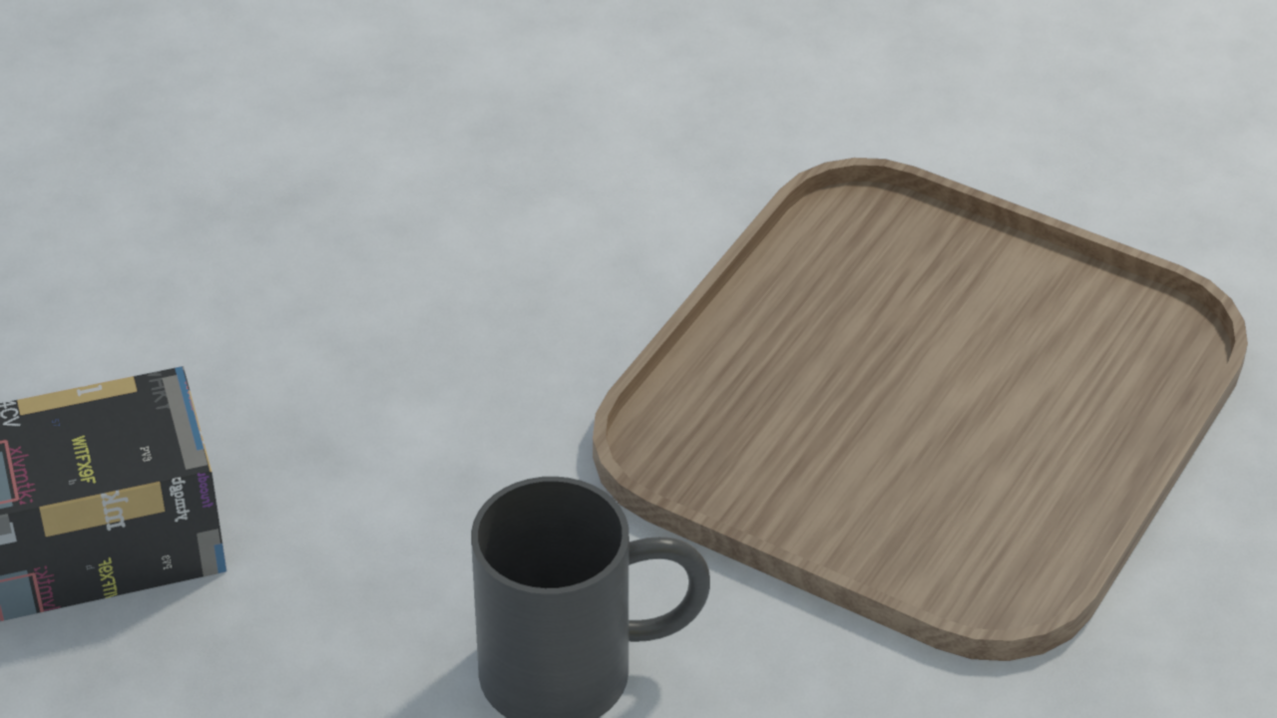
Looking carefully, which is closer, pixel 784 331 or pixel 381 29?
pixel 784 331

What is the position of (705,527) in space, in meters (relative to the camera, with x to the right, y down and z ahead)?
(0.032, 0.079, 1.320)

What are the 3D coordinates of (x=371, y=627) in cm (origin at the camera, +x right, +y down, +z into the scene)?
(-12.3, 12.4, 129.4)

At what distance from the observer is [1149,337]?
142.9cm

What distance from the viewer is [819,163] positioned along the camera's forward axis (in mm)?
1530

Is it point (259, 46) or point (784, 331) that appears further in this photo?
point (259, 46)

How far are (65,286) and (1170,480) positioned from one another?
1.873 feet

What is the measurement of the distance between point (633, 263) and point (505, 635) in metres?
0.312

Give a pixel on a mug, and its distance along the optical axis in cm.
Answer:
(568, 626), 120.4 cm

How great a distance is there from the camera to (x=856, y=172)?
1510mm

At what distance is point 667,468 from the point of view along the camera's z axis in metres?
1.363

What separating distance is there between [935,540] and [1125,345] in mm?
171

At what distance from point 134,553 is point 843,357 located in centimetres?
36.9

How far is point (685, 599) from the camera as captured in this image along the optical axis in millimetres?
1252

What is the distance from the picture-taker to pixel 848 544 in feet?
4.355

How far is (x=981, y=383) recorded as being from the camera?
1405 mm

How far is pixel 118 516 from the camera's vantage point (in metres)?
1.270

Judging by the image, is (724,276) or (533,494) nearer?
(533,494)
